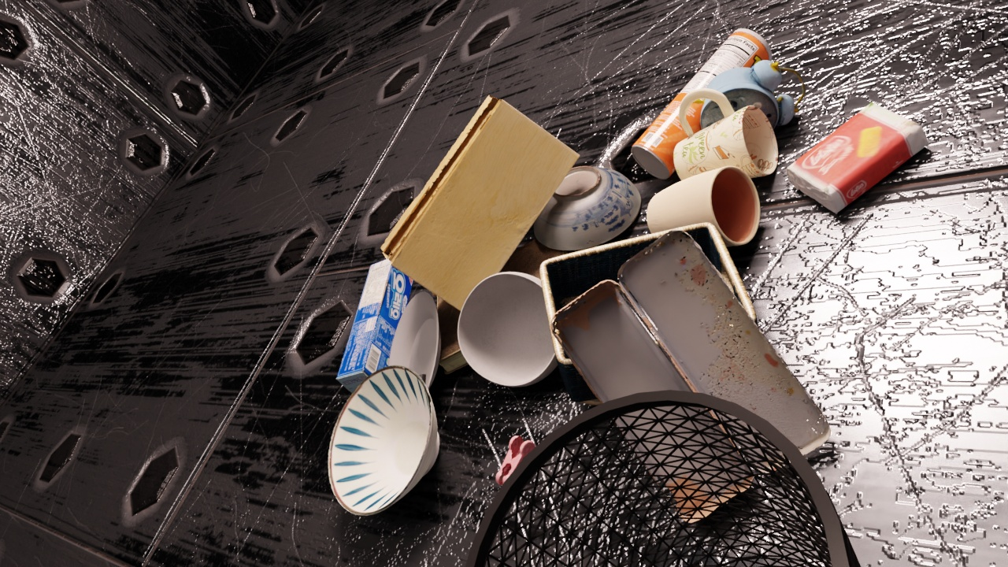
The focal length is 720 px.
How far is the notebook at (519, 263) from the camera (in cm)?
98.0
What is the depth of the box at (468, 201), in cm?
92.5
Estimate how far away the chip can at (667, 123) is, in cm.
94.0
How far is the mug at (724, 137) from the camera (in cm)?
84.5
